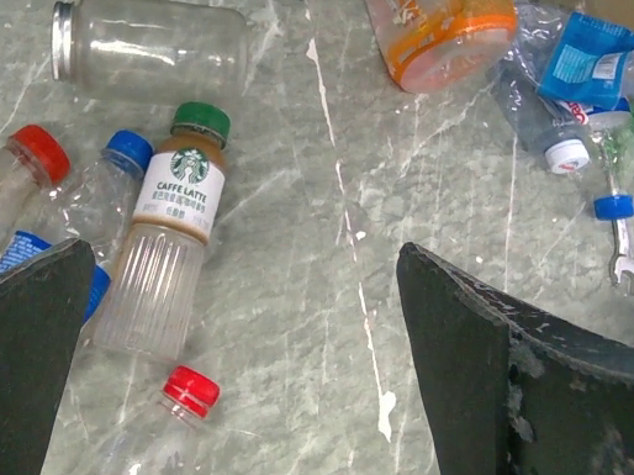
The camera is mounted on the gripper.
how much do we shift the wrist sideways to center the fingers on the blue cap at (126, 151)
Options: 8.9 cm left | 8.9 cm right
8.9 cm left
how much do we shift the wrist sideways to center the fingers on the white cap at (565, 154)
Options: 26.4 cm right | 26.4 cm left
26.4 cm right
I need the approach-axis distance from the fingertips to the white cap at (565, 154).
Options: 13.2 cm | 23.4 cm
23.4 cm
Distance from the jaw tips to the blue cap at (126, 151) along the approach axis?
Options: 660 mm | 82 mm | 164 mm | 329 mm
164 mm
